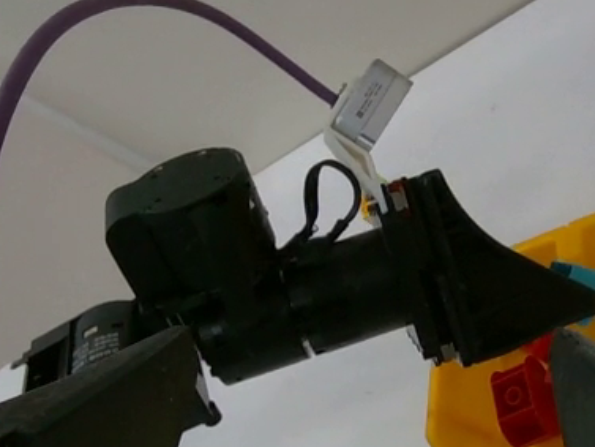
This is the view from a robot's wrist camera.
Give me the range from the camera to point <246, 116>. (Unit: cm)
99.3 cm
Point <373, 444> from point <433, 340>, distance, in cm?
31.6 cm
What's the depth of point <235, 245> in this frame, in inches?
11.1 in
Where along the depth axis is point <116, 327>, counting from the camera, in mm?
324 mm
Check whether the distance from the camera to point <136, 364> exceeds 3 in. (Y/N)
Y
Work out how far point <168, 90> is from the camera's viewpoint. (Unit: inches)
38.8 in
